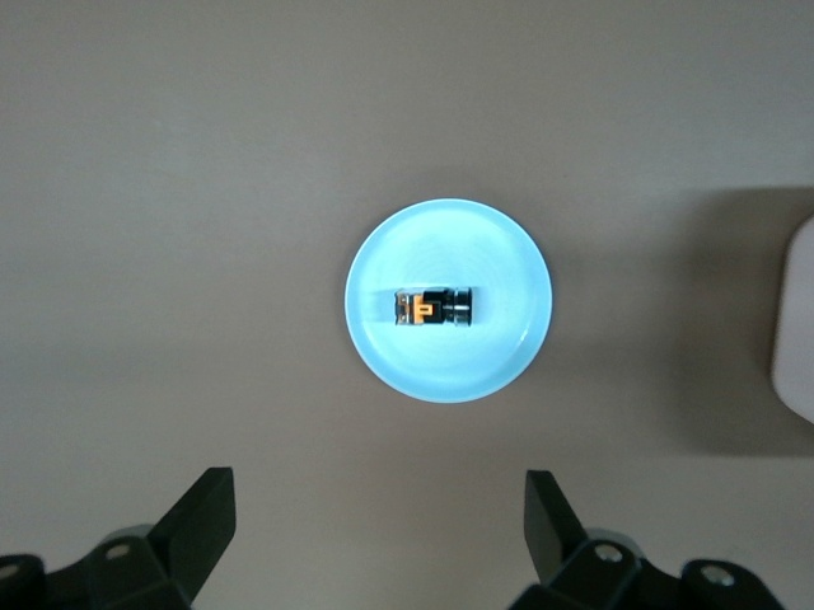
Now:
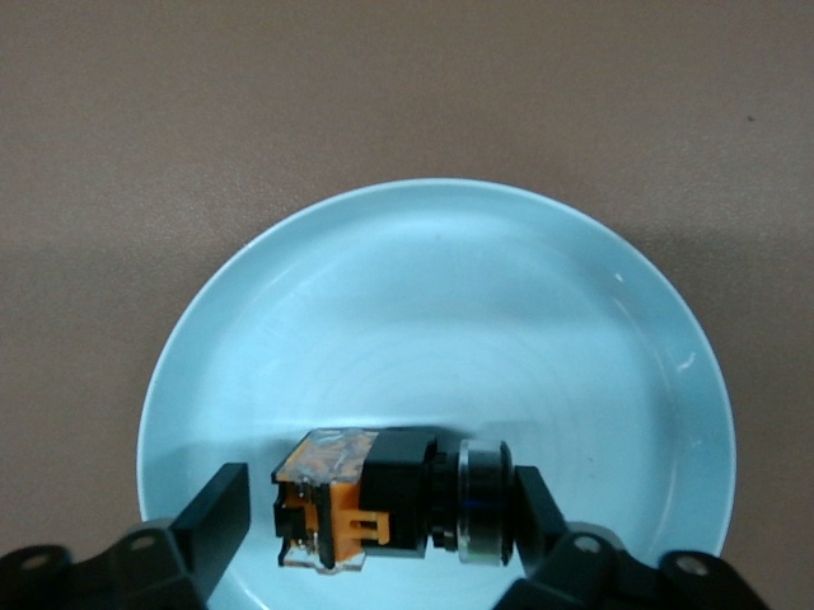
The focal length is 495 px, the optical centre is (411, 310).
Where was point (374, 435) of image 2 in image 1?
[425, 289]
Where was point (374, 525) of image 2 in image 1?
[427, 309]
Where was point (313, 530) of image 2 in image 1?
[407, 312]
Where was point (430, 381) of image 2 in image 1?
[446, 271]
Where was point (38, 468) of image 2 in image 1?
[298, 301]
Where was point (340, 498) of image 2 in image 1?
[416, 301]
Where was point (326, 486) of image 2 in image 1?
[412, 297]
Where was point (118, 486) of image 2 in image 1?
[327, 309]
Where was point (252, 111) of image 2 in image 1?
[384, 171]
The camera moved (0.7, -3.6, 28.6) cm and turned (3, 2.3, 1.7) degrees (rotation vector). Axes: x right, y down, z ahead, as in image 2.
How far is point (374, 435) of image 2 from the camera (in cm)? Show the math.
Same point in image 1: (425, 289)
Lens distortion: small
With the camera's turn undone = (425, 289) rotated by (-3, -2.3, -1.7) degrees = (405, 315)
Parallax in y = 315 - 435 = -120 px
Pixels from centre = 315 - 310 = 5 px
Depth = (focal length * move down - pixels from centre * move ahead) / parallax = (495 * (-3.6) - 5 * 28.6) / (-120) = (-1782 - 143) / (-120) = -1925 / (-120) = 16.0 cm
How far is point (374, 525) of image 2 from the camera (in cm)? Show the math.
Same point in image 1: (427, 309)
Lens distortion: small
With the camera's turn undone = (427, 309) rotated by (-3, -2.3, -1.7) degrees = (407, 335)
Parallax in y = 335 - 525 = -190 px
Pixels from centre = 335 - 310 = 25 px
Depth = (focal length * move down - pixels from centre * move ahead) / parallax = (495 * (-3.6) - 25 * 28.6) / (-190) = (-1782 - 715) / (-190) = -2497 / (-190) = 13.1 cm
